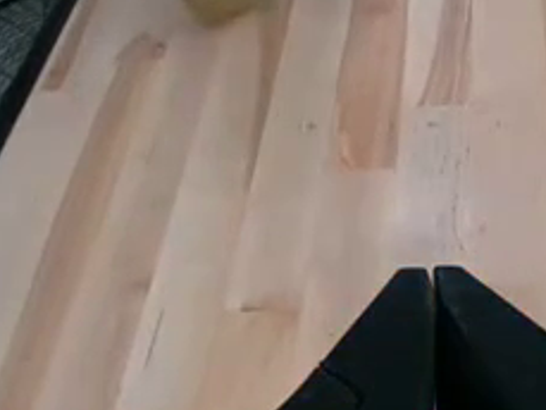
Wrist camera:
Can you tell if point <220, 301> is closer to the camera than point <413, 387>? no
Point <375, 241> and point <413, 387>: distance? ~350 mm
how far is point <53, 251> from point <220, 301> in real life ~118 mm
